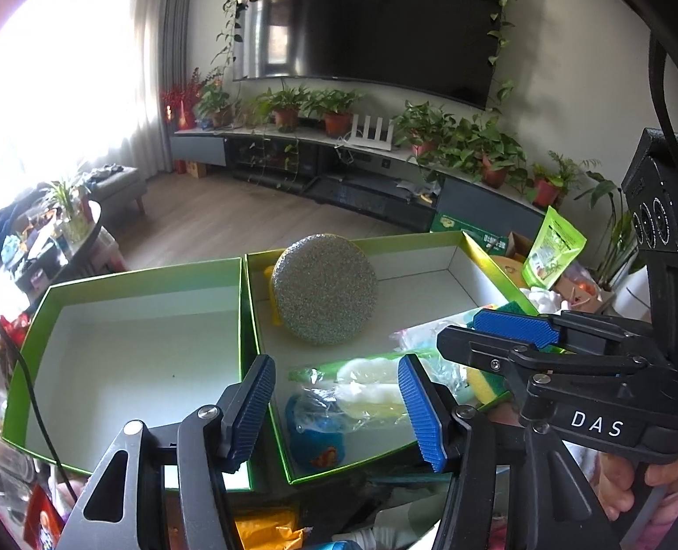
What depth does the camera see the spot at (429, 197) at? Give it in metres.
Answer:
It's about 1.347 metres away.
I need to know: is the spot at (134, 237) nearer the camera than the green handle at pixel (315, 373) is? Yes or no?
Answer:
no
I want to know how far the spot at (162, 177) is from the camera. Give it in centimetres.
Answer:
Looks like 190.5 centimetres.
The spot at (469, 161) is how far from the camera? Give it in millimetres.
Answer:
That's 1033 millimetres.
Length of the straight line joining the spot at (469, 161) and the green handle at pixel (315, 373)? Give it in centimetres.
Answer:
Roughly 118.9 centimetres in a straight line.
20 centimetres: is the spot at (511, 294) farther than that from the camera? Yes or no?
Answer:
yes
